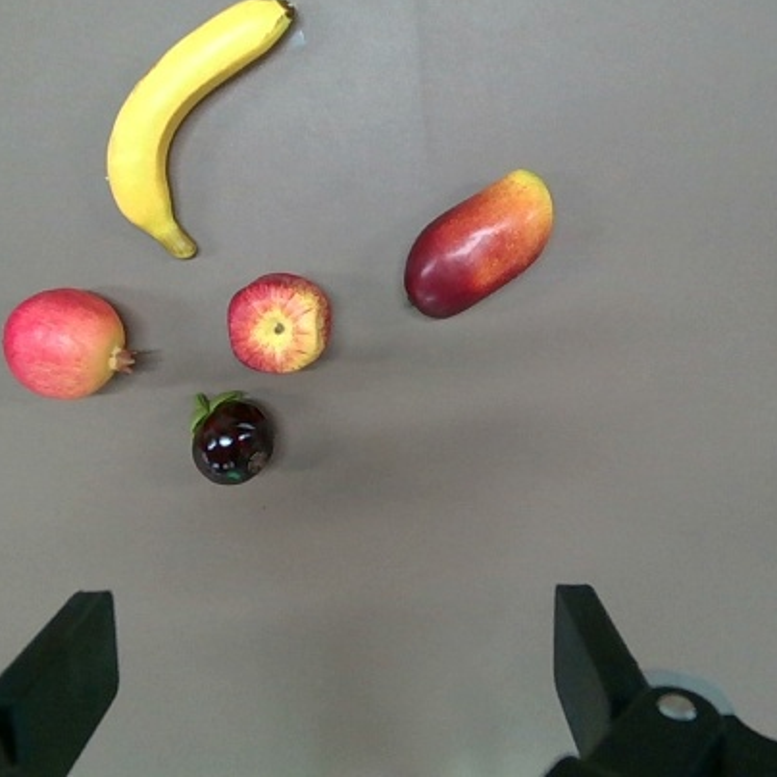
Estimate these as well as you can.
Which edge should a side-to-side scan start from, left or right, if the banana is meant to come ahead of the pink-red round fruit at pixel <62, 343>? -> right
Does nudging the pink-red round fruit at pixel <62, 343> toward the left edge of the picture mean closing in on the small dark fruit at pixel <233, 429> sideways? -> no
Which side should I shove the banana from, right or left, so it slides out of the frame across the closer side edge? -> right
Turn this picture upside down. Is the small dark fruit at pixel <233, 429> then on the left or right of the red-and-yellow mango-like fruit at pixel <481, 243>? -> right
